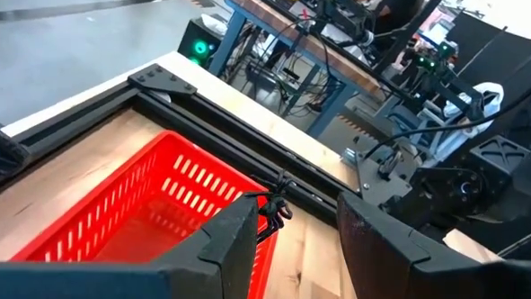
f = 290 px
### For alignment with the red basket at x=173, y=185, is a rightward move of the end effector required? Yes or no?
no

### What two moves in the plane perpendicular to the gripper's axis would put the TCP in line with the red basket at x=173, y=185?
left 3.8 in, down 2.1 in

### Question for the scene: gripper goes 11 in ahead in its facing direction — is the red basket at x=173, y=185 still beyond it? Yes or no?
no

